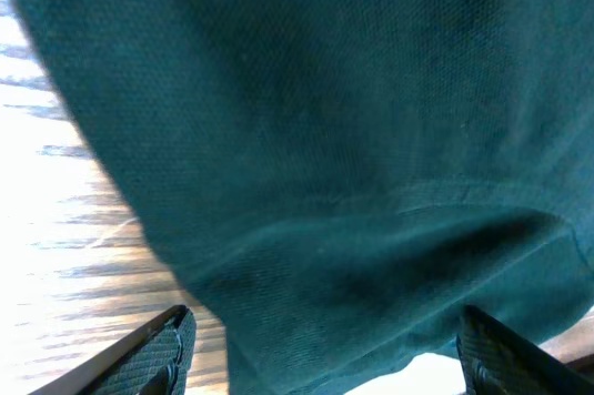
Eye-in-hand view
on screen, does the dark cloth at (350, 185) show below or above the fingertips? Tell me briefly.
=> The dark cloth at (350, 185) appears above the fingertips in the frame.
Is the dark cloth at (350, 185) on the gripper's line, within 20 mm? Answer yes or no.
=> no
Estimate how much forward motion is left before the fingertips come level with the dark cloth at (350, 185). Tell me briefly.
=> I'd say 6 mm.
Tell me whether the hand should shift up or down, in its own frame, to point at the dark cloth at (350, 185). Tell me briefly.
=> The gripper should go up.
